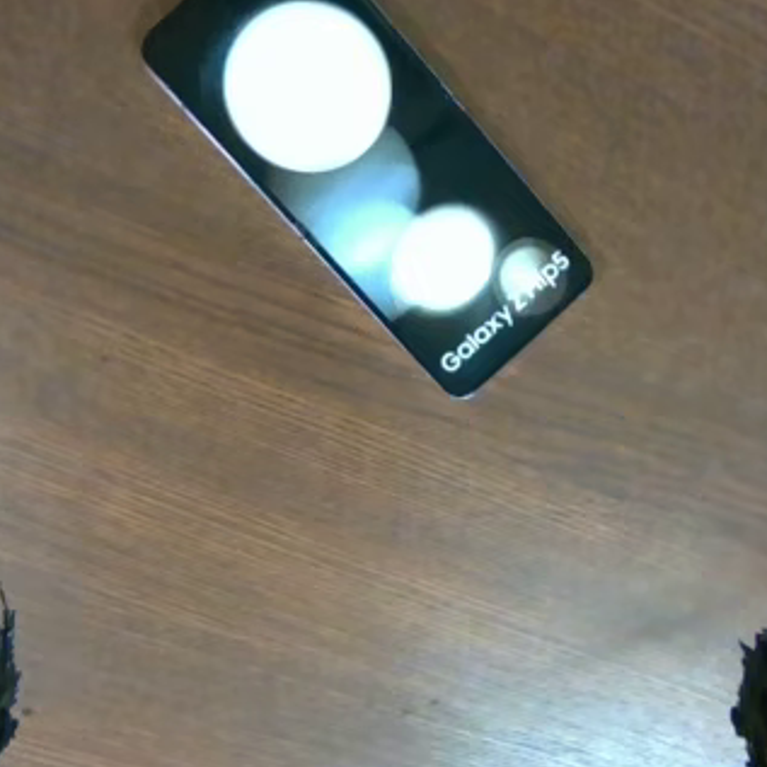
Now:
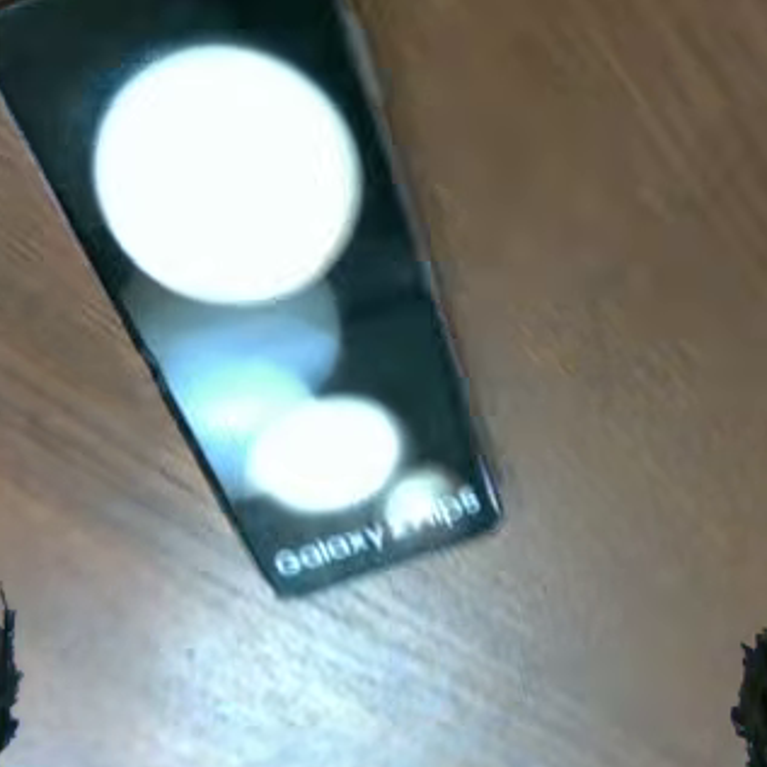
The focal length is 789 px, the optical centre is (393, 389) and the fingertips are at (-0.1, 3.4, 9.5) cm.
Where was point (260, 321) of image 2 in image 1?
[361, 171]
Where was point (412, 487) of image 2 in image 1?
[514, 264]
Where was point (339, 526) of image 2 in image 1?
[476, 316]
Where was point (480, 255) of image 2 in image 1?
[486, 82]
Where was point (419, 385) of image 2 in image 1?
[486, 180]
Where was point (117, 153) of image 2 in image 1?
[238, 93]
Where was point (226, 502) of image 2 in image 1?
[388, 323]
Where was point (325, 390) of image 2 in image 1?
[421, 207]
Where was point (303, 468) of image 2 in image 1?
[431, 275]
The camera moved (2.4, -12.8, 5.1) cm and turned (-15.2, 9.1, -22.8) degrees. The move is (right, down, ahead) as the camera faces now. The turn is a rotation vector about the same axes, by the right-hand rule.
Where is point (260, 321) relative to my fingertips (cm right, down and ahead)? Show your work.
Same point in image 1: (361, 171)
Lens distortion: small
Without the rotation = (361, 171) rotated by (15.2, -9.1, 22.8) degrees = (369, -98)
Parallax in y = -98 - 321 = -419 px
Pixels from centre = -98 - 389 = -487 px
Depth = (focal length * move down - pixels from centre * move ahead) / parallax = (789 * (-12.8) - (-487) * 5.1) / (-419) = (-10099.2 - (-2483.7)) / (-419) = -7615.5 / (-419) = 18.2 cm
Right of the camera = (x - centre x) * depth / focal length = (260 - 393) * 18.2 / 789 = -3.1 cm
Down from the camera = (y - centre y) * depth / focal length = (321 - 389) * 18.2 / 789 = -1.6 cm
From the fingertips = (right, down, depth) - fingertips = (-3.1, -1.6, 18.2) - (-0.1, 3.4, 9.5) = (-3.0, -5.0, 8.7) cm
Between the fingers? no
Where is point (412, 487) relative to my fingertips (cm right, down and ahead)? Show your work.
Same point in image 1: (514, 264)
Lens distortion: small
Without the rotation = (514, 264) rotated by (15.2, -9.1, 22.8) degrees = (478, 81)
Parallax in y = 81 - 487 = -406 px
Pixels from centre = 81 - 389 = -308 px
Depth = (focal length * move down - pixels from centre * move ahead) / parallax = (789 * (-12.8) - (-308) * 5.1) / (-406) = (-10099.2 - (-1570.8)) / (-406) = -8528.4 / (-406) = 21.0 cm
Right of the camera = (x - centre x) * depth / focal length = (412 - 393) * 21.0 / 789 = 0.5 cm
Down from the camera = (y - centre y) * depth / focal length = (487 - 389) * 21.0 / 789 = 2.6 cm
From the fingertips = (right, down, depth) - fingertips = (0.5, 2.6, 21.0) - (-0.1, 3.4, 9.5) = (0.6, -0.8, 11.5) cm
Between the fingers? no
